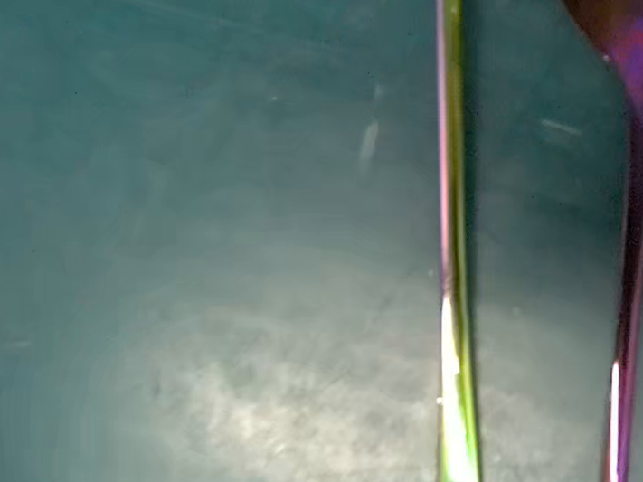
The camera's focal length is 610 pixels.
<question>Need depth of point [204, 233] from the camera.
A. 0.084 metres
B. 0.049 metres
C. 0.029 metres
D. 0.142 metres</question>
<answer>D. 0.142 metres</answer>
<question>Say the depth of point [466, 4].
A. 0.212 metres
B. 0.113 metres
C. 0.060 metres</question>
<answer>B. 0.113 metres</answer>
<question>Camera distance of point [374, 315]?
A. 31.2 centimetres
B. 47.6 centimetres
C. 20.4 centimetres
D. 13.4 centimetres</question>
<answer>D. 13.4 centimetres</answer>
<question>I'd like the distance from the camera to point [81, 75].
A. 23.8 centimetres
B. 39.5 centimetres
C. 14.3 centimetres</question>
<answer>C. 14.3 centimetres</answer>
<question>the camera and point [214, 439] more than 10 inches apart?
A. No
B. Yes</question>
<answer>A. No</answer>
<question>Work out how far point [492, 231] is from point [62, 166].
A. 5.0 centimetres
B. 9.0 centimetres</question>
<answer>B. 9.0 centimetres</answer>
